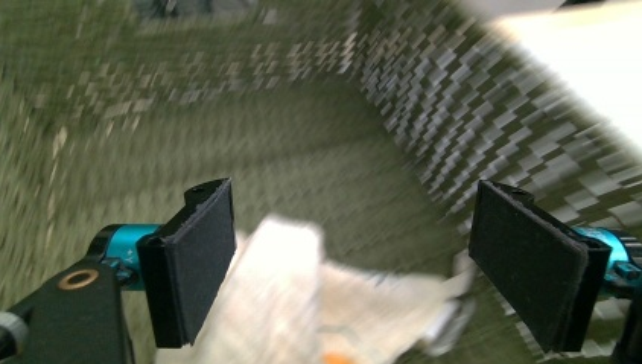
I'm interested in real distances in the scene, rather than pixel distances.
distance from the spot at (539, 273) to the spot at (356, 140)	216 mm
which nearer the spot at (539, 273) or the spot at (14, 98)	The spot at (539, 273)
depth reading for the spot at (356, 140)	281 mm
straight-line distance the spot at (37, 47) to the spot at (224, 188)	203 mm
the spot at (288, 351) z-depth	180 mm
the spot at (14, 98)–the spot at (344, 137) distance	232 mm
depth of the spot at (37, 47)	204 mm
